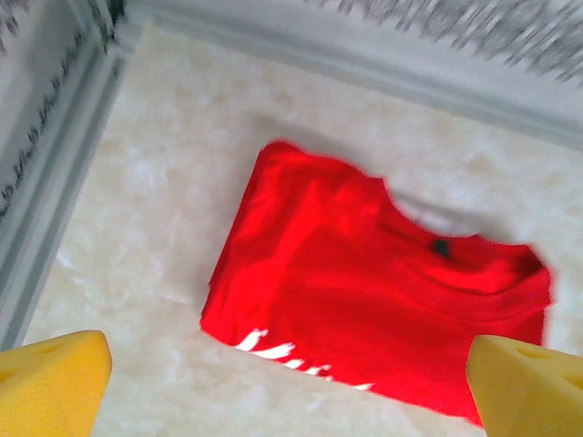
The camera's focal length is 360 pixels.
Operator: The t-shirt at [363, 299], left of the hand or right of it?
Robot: right
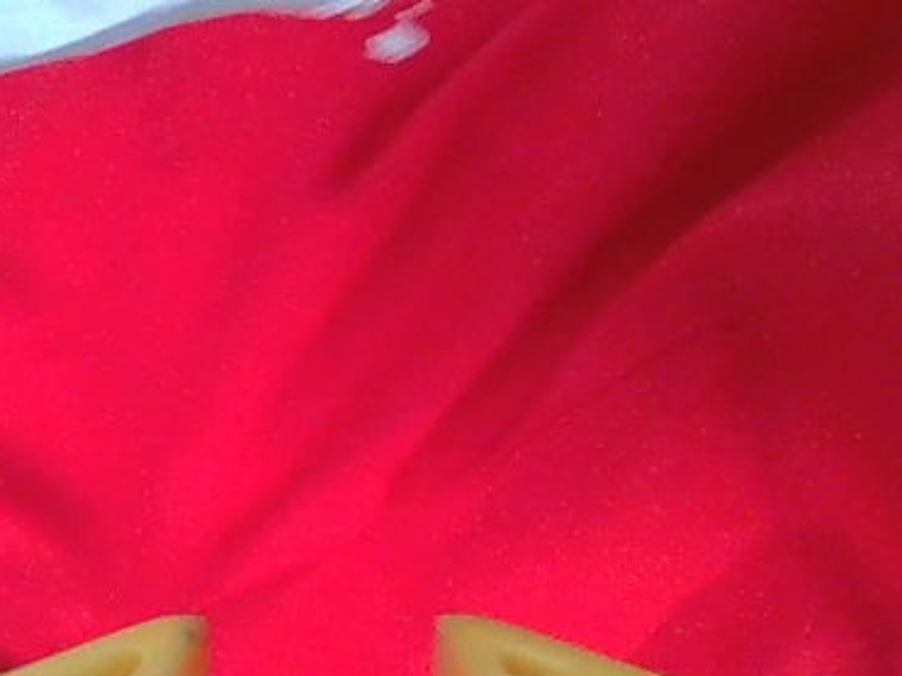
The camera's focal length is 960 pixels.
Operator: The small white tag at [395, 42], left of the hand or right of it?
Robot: right
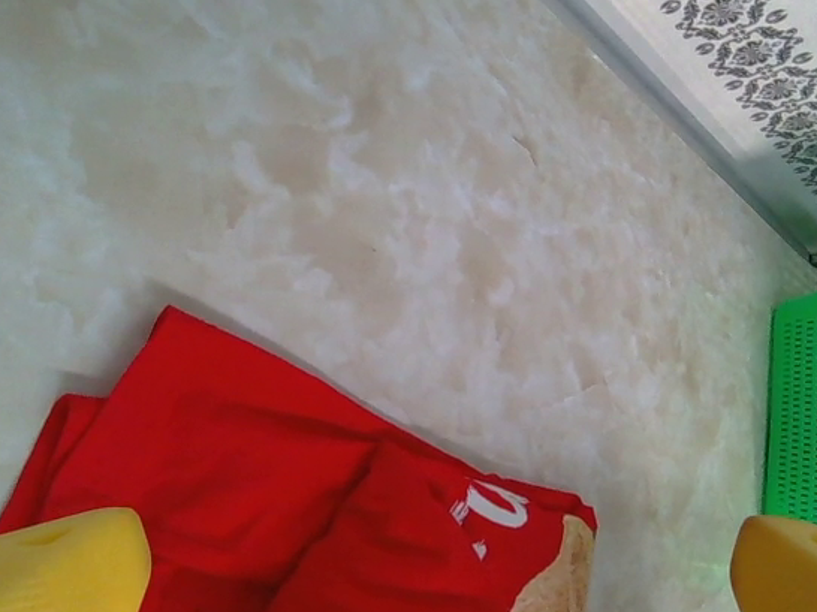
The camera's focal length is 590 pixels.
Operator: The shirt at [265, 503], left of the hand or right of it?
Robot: left
